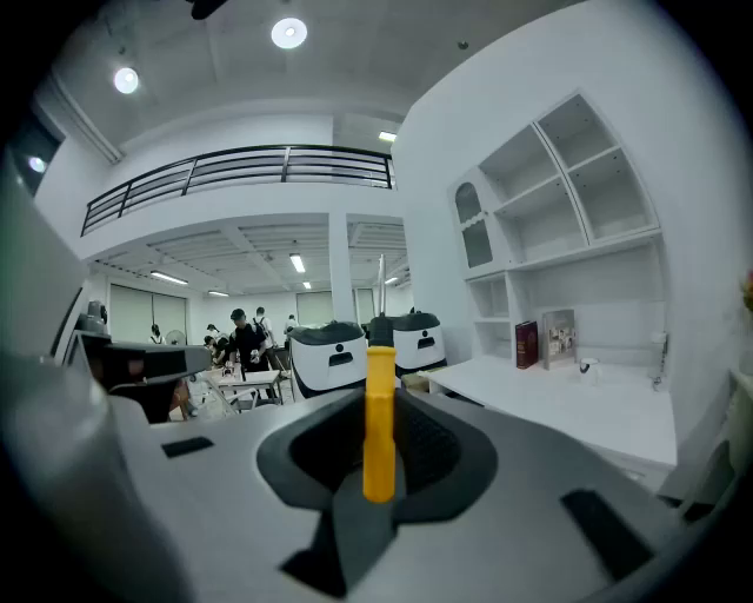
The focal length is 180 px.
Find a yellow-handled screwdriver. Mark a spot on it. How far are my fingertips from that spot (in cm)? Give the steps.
Where the fingertips would meet: pixel (369, 384), depth ≈ 10.7 cm
Yellow-handled screwdriver: pixel (379, 412), depth ≈ 10.0 cm
Forward = object depth - fingertip depth = 10.0 - 10.7 = -0.7 cm
Right of the fingertips ≈ 0.6 cm
Down from the fingertips ≈ 1.6 cm
Total distance = √(forward² + right² + down²) = √((-0.7)² + 0.6² + 1.6²) = 1.8 cm
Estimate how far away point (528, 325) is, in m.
0.742
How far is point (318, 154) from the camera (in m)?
2.136
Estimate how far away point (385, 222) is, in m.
2.325
